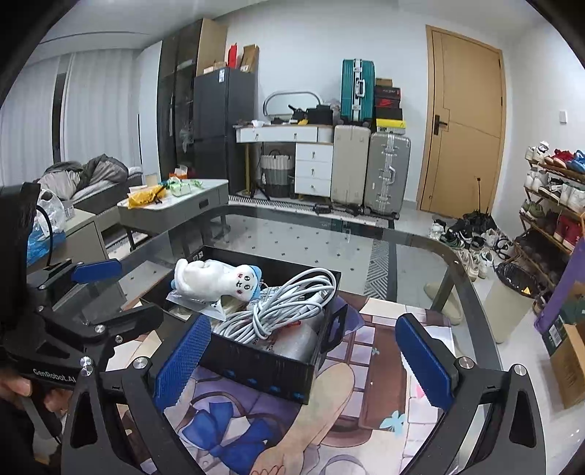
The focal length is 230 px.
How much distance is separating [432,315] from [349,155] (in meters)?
1.731

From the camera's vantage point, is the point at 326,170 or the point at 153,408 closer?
the point at 153,408

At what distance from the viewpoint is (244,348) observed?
0.145 m

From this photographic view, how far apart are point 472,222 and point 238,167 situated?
2459 millimetres

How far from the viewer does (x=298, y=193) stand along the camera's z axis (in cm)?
207.1

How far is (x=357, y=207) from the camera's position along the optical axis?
6.325 ft

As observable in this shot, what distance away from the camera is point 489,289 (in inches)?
38.29

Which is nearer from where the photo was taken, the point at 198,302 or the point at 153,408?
the point at 153,408

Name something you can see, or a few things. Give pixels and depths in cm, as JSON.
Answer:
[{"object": "printed mat", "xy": [369, 336], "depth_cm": 24.7}, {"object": "white plush toy", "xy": [219, 280], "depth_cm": 20.1}]

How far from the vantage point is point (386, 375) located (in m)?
0.197

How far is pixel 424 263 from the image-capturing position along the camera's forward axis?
45.1cm

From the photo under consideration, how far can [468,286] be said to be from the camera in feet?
1.124

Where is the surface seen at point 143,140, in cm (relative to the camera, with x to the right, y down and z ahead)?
(-231.2, -162.7, 231.3)

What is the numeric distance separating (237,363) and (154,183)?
1.378m

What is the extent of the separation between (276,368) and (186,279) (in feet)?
0.351

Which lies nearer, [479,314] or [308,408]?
[308,408]

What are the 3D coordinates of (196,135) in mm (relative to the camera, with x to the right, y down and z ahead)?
(-1202, -1325, 2053)

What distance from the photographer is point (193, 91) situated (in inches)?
74.45
